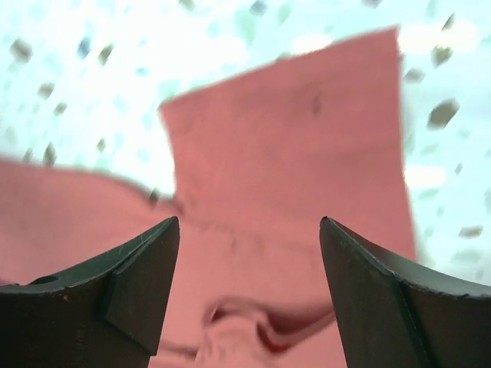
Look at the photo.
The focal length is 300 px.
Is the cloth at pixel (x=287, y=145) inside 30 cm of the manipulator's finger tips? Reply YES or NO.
YES
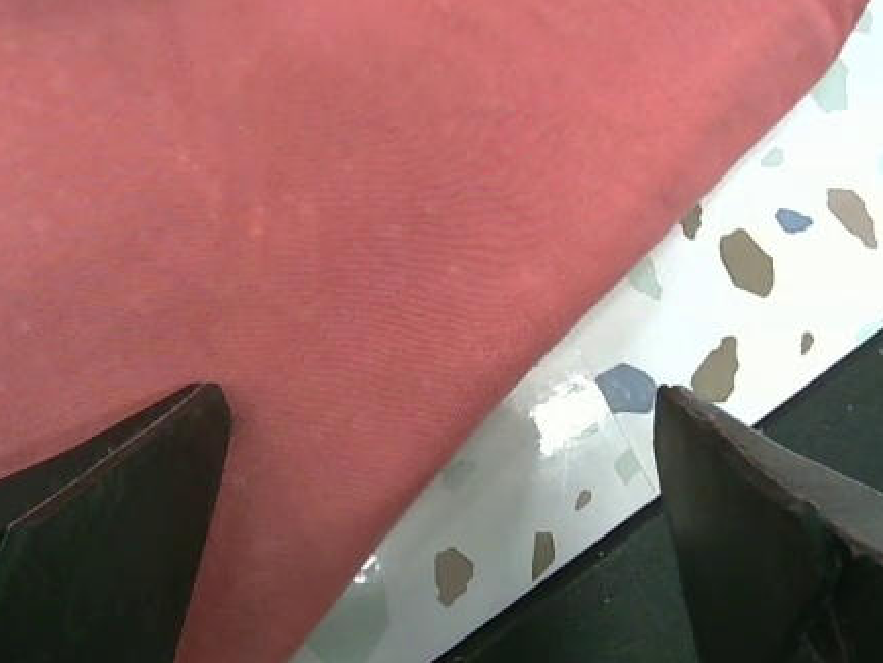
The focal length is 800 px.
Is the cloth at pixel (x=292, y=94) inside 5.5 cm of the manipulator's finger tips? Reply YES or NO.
NO
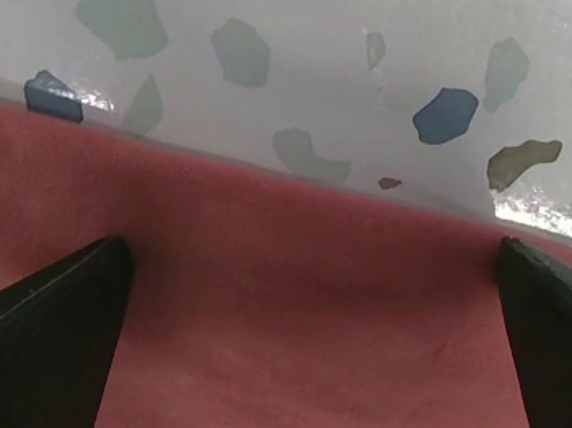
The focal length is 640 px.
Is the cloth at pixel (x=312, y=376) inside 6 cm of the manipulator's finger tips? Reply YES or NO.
YES
